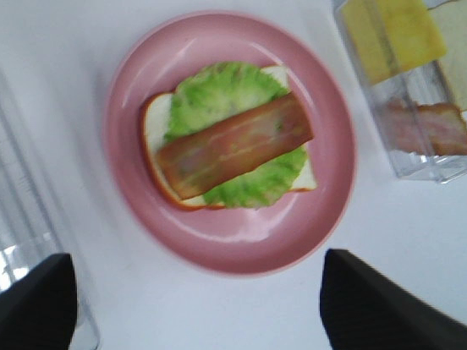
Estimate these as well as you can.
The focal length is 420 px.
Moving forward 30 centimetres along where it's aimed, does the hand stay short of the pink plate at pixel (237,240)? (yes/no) no
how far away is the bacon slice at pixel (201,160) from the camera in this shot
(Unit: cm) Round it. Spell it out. thirty centimetres
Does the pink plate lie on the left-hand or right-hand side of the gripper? right
